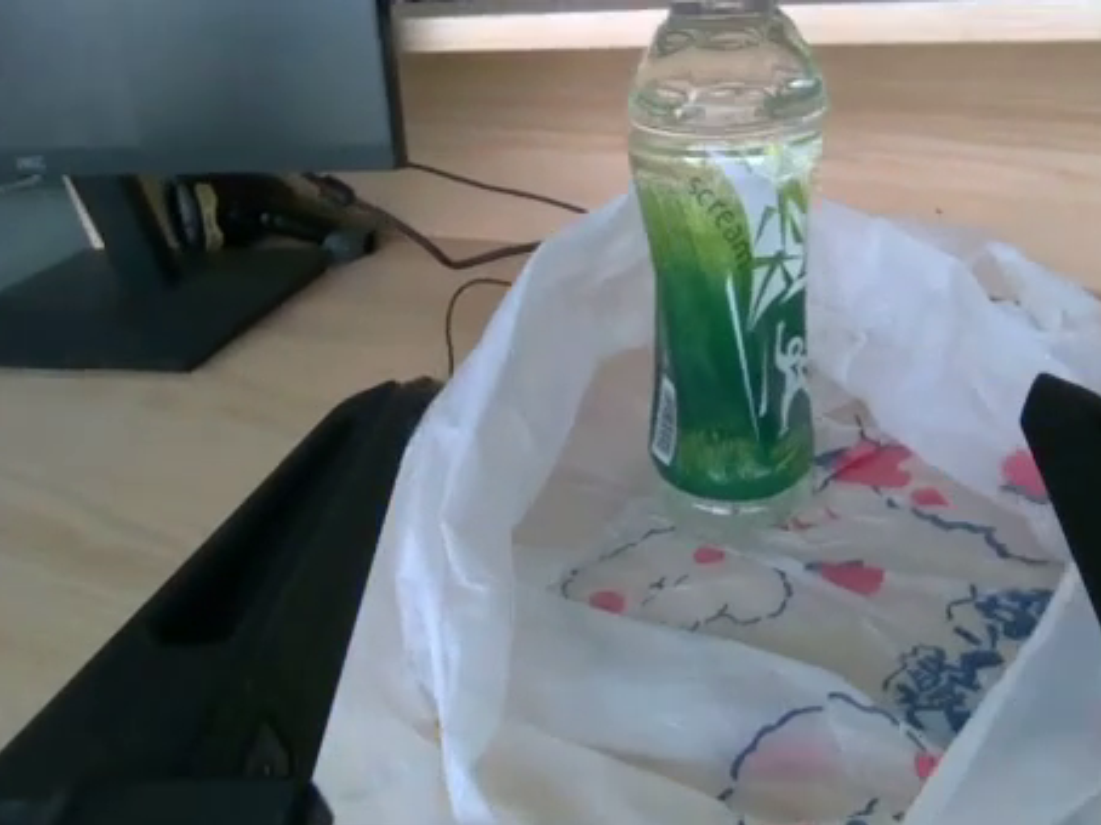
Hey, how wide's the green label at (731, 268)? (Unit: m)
0.052 metres
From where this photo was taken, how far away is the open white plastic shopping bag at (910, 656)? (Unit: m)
0.268 metres
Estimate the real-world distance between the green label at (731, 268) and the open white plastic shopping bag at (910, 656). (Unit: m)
0.142 metres
